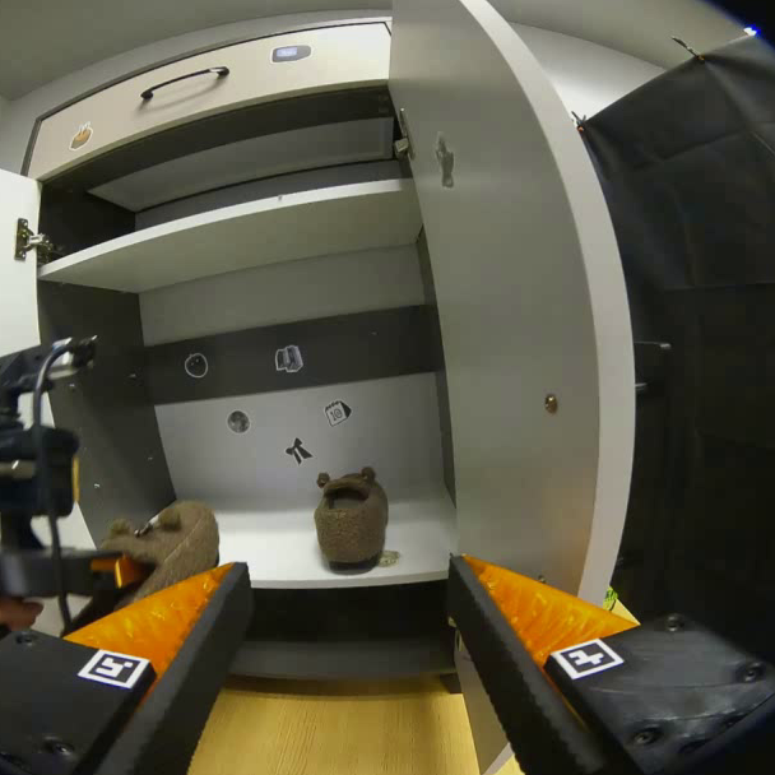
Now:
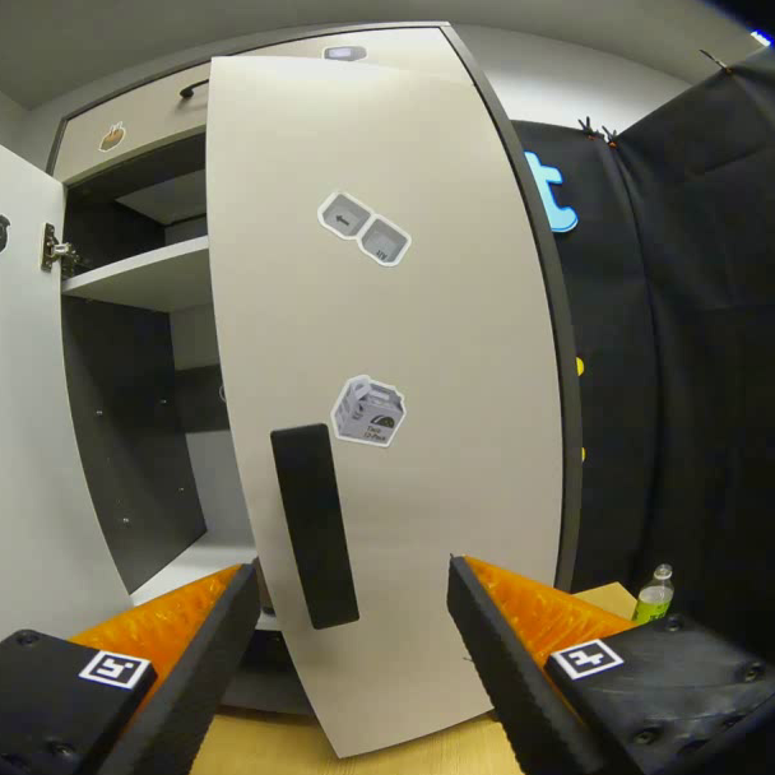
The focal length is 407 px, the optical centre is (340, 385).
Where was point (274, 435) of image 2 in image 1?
moved
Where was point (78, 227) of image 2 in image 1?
[52, 218]
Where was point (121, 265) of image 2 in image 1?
[93, 251]
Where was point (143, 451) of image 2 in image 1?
[113, 422]
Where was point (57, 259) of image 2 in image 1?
[33, 248]
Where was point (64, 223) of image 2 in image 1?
[38, 215]
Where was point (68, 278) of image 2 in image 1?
[43, 265]
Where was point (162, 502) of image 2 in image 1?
[132, 471]
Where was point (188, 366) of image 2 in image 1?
[156, 342]
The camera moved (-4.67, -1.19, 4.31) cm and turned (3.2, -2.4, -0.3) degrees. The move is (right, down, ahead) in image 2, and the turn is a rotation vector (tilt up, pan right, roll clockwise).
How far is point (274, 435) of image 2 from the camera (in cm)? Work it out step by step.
In image 1: it moved, so can't triangulate
Depth: about 31.6 cm
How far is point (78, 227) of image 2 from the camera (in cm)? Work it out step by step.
In image 1: (52, 218)
Lens distortion: too large to triangulate
Depth: about 40.2 cm
